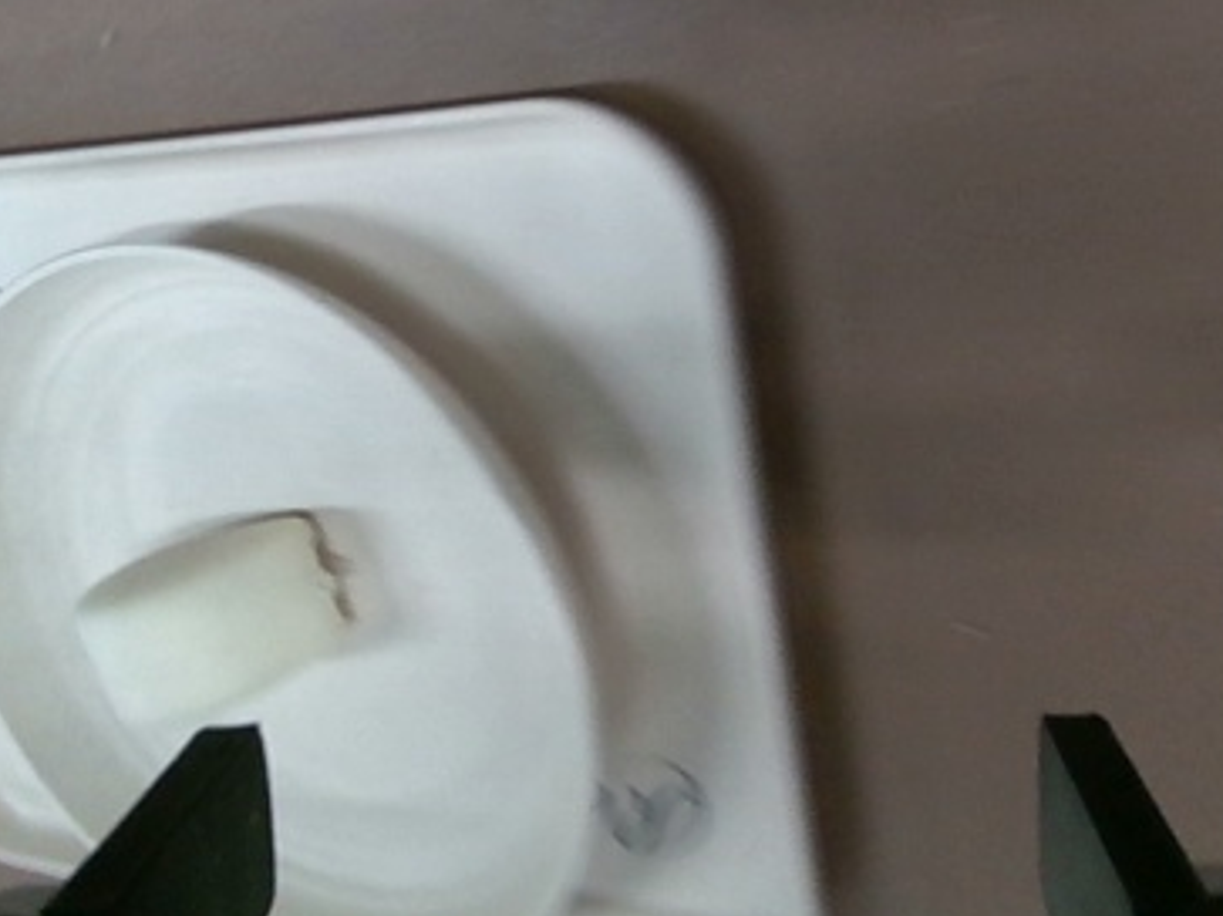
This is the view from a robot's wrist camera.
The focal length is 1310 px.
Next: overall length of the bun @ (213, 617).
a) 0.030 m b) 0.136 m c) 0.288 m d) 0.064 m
d
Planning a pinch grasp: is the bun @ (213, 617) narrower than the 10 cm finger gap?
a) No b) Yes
b
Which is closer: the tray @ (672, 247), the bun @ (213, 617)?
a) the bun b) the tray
b
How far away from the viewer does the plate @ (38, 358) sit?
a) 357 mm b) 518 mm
a
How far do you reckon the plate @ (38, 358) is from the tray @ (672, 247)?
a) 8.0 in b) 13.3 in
a
